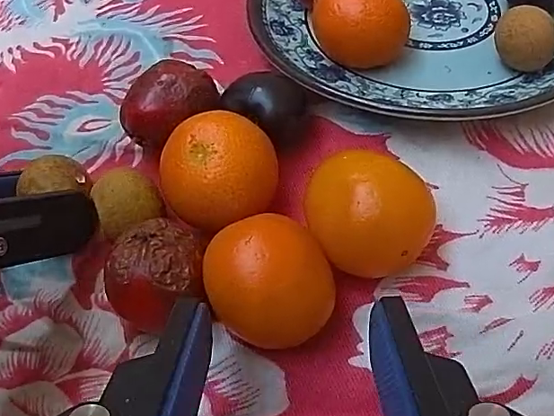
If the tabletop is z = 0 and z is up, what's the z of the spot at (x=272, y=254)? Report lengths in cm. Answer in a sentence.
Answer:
Relative to the tabletop, the height of the spot at (x=272, y=254) is 2.6 cm.
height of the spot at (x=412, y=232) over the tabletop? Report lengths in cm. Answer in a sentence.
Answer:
The spot at (x=412, y=232) is 2.0 cm above the tabletop.
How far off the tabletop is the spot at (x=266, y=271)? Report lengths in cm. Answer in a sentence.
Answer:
The spot at (x=266, y=271) is 2.6 cm above the tabletop.
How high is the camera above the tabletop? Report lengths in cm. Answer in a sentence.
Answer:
The lens's height over the tabletop is 13.6 cm.
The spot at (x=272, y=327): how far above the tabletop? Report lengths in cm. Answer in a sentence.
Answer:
Measured up from the tabletop, the spot at (x=272, y=327) is at 1.7 cm.
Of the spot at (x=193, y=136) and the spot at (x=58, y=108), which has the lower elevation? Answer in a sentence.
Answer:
The one that's lower is the spot at (x=58, y=108).
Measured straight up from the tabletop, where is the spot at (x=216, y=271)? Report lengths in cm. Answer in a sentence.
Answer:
The spot at (x=216, y=271) is 2.4 cm above the tabletop.
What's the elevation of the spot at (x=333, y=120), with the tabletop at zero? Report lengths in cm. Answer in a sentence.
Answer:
Relative to the tabletop, the height of the spot at (x=333, y=120) is 0.0 cm.
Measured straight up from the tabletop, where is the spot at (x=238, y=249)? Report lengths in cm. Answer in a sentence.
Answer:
Relative to the tabletop, the height of the spot at (x=238, y=249) is 2.6 cm.
